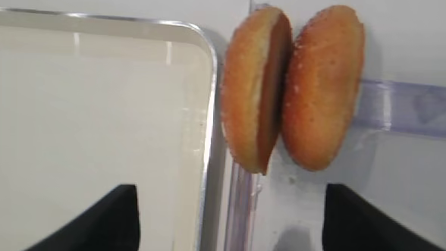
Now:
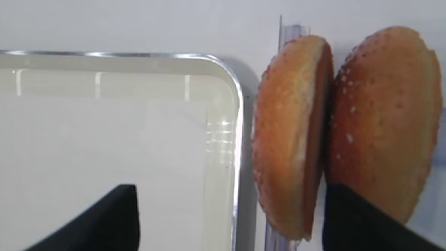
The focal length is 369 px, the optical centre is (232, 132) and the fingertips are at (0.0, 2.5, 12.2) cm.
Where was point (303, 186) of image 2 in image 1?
[259, 120]
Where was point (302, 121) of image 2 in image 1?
[258, 69]
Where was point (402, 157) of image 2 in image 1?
[333, 101]
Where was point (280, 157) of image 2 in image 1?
[240, 97]
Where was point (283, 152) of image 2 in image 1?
[243, 93]
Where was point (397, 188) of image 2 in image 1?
[329, 126]
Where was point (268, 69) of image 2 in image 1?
[235, 30]
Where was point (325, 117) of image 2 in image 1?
[280, 75]
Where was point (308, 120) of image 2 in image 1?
[263, 69]
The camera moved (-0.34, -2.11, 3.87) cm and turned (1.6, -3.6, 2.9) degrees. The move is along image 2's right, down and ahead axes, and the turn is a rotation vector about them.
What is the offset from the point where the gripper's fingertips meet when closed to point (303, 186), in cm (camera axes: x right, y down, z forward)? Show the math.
In image 1: (259, 120)
Lens distortion: small
Without the rotation = (259, 120) rotated by (-1.6, 3.6, -2.9) degrees = (282, 128)
Parallax in y = 128 − 186 = -58 px
Pixels from centre = 128 − 132 = -4 px
Depth = (focal length × move down − pixels from centre × move ahead) / parallax = (369 × (-2.11) − (-4) × 3.87) / (-58) = (-778.59 − (-15.48)) / (-58) = -763.11 / (-58) = 13.2 cm
Right of the camera = (x − centre x) × depth / focal length = (303 − 232) × 13.2 / 369 = 2.5 cm
Down from the camera = (y − centre y) × depth / focal length = (186 − 132) × 13.2 / 369 = 1.9 cm
From the fingertips = (right, down, depth) − fingertips = (2.5, 1.9, 13.2) − (0.0, 2.5, 12.2) = (2.5, -0.6, 1.0) cm
Between the fingers? maybe
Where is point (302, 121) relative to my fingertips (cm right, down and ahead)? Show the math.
In image 1: (258, 69)
Lens distortion: small
Without the rotation = (258, 69) rotated by (-1.6, 3.6, -2.9) degrees = (278, 77)
Parallax in y = 77 − 121 = -44 px
Pixels from centre = 77 − 132 = -55 px
Depth = (focal length × move down − pixels from centre × move ahead) / parallax = (369 × (-2.11) − (-55) × 3.87) / (-44) = (-778.59 − (-212.85)) / (-44) = -565.74 / (-44) = 12.9 cm
Right of the camera = (x − centre x) × depth / focal length = (302 − 232) × 12.9 / 369 = 2.4 cm
Down from the camera = (y − centre y) × depth / focal length = (121 − 132) × 12.9 / 369 = -0.4 cm
From the fingertips = (right, down, depth) − fingertips = (2.4, -0.4, 12.9) − (0.0, 2.5, 12.2) = (2.4, -2.9, 0.7) cm
Between the fingers? no
